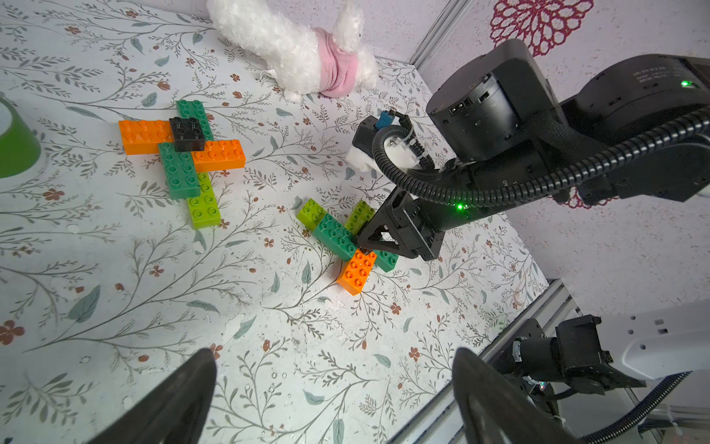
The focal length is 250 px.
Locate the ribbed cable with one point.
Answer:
[499, 192]

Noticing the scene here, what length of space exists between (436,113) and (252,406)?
0.314m

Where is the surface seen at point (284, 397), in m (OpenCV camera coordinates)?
(-0.059, 0.183, 0.274)

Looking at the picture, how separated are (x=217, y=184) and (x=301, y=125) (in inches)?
7.64

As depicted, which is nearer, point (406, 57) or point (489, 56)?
point (489, 56)

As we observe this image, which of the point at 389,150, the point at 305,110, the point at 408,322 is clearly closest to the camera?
the point at 389,150

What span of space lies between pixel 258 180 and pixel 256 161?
3.3 centimetres

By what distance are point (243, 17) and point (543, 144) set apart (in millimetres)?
396

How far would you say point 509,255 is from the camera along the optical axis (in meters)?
0.585

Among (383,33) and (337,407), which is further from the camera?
(383,33)

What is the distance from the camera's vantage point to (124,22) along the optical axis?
0.393 meters

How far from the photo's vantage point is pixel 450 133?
0.631ft

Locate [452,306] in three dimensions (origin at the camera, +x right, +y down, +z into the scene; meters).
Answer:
(0.204, 0.145, 0.439)

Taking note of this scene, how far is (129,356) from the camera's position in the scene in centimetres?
23.5

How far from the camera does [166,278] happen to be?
0.274m

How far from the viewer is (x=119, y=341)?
0.236 m

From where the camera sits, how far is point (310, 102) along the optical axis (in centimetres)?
49.9

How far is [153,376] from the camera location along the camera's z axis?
0.236 meters
